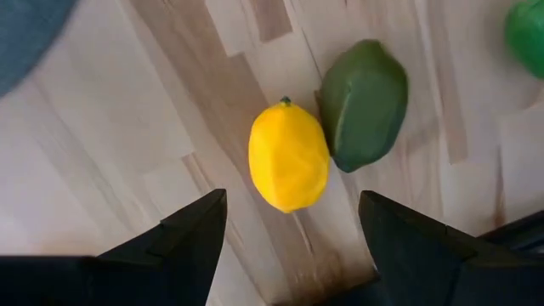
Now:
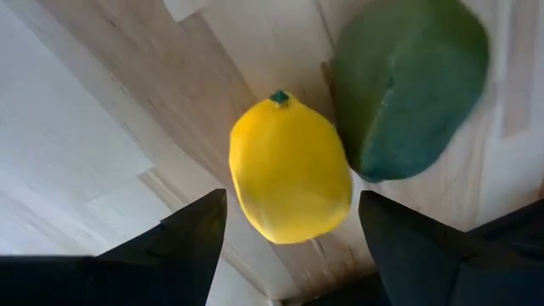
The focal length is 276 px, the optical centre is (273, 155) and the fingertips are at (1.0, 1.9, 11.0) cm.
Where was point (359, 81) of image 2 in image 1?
[333, 97]
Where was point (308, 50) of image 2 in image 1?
[306, 82]
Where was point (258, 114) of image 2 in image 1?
[272, 110]
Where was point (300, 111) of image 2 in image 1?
[298, 110]
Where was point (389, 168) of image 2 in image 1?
[355, 153]
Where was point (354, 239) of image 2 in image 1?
[339, 242]
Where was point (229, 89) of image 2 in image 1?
[254, 103]
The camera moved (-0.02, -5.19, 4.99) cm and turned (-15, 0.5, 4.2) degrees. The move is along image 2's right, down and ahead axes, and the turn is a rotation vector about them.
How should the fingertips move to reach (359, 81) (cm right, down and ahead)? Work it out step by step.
In image 1: (333, 97)
Lens distortion: small
Without the rotation = (333, 97) rotated by (15, -0.5, -4.2) degrees = (329, 11)
Shift in y = 11 - 81 = -70 px
Pixels from centre = 11 - 155 = -144 px
Depth = (focal length · move down - pixels from centre · move ahead) / shift = (276 · (-5.19) - (-144) · 4.99) / (-70) = (-1432.44 - (-718.56)) / (-70) = -713.88 / (-70) = 10.2 cm
Right of the camera = (x - centre x) · depth / focal length = (359 - 273) · 10.2 / 276 = 3.2 cm
Down from the camera = (y - centre y) · depth / focal length = (81 - 155) · 10.2 / 276 = -2.7 cm
From the fingertips = (right, down, depth) - fingertips = (3.2, -2.7, 10.2) - (1.0, 1.9, 11.0) = (2.2, -4.6, -0.8) cm
If I closed now, would that point be between the fingertips? no
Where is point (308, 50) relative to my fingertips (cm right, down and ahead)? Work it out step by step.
In image 1: (306, 82)
Lens distortion: small
Without the rotation = (306, 82) rotated by (15, -0.5, -4.2) degrees = (298, -6)
Shift in y = -6 - 50 = -56 px
Pixels from centre = -6 - 155 = -161 px
Depth = (focal length · move down - pixels from centre · move ahead) / shift = (276 · (-5.19) - (-161) · 4.99) / (-56) = (-1432.44 - (-803.39)) / (-56) = -629.05 / (-56) = 11.2 cm
Right of the camera = (x - centre x) · depth / focal length = (308 - 273) · 11.2 / 276 = 1.4 cm
Down from the camera = (y - centre y) · depth / focal length = (50 - 155) · 11.2 / 276 = -4.3 cm
From the fingertips = (right, down, depth) - fingertips = (1.4, -4.3, 11.2) - (1.0, 1.9, 11.0) = (0.4, -6.2, 0.2) cm
If I closed now, would that point be between the fingertips? no
